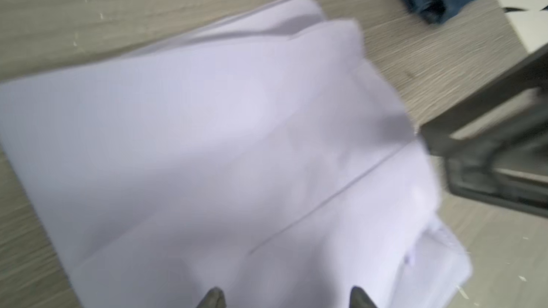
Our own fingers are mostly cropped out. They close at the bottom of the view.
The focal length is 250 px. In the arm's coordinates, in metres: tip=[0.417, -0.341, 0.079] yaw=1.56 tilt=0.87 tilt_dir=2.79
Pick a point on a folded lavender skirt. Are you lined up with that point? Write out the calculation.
Folded lavender skirt: pixel (207, 142)
Going straight down, the gripper lands at: (242, 288)
Gap right in the picture ≈ -0.030 m
Gap up in the picture ≈ 0.072 m
Picture right, in the arm's axes = (cos(yaw), sin(yaw)) = (cos(1.56), sin(1.56)) = (0.011, 1.000)
Picture up, in the arm's axes = (-sin(yaw), cos(yaw)) = (-1.000, 0.011)
Move = gap right × picture right + gap up × picture up = -0.030 × (0.011, 1.000) + 0.072 × (-1.000, 0.011) = (-0.072, -0.029) m
Goal = tip + move = (0.417, -0.341) + (-0.072, -0.029) = (0.345, -0.370) m
Length of the move = √((-0.072)² + (-0.029)²) = 0.078 m
Lined up (within 0.02 m)? 0.078 ≥ 0.02, so no
